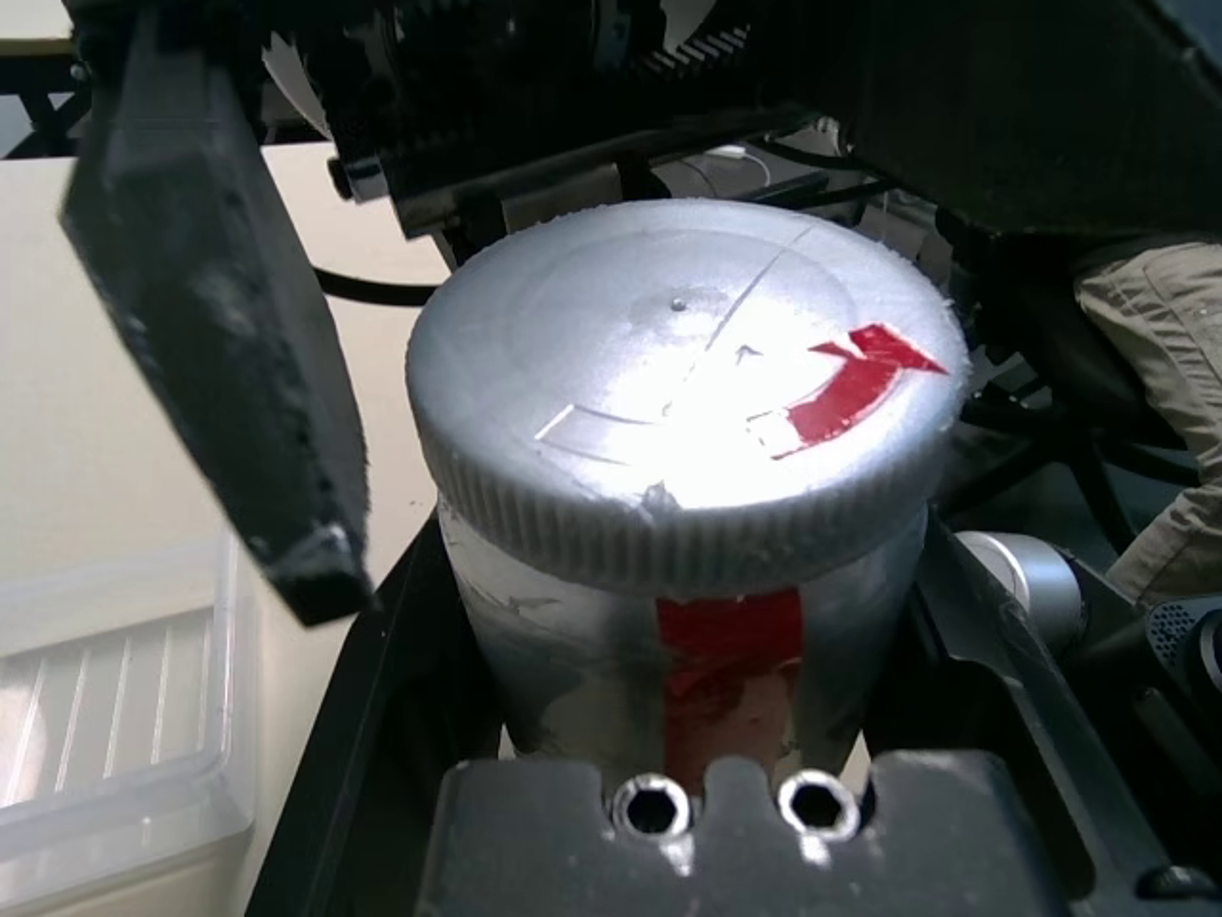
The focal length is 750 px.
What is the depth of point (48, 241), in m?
0.447
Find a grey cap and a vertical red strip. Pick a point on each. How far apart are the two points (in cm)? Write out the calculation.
Grey cap: pixel (680, 400), depth ≈ 7.4 cm
Vertical red strip: pixel (736, 648), depth ≈ 7.5 cm
Offset in the image plane ≈ 2.5 cm
Depth offset = 7.5 - 7.4 = 0.1 cm
Straight-line distance = sqrt(offset in the image plane^2 + depth offset^2) = sqrt(2.5^2 + 0.1^2) = 2.5 cm
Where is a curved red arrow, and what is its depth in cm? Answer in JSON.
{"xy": [867, 377], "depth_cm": 7.5}
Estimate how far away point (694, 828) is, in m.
0.063
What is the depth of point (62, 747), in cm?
22.3
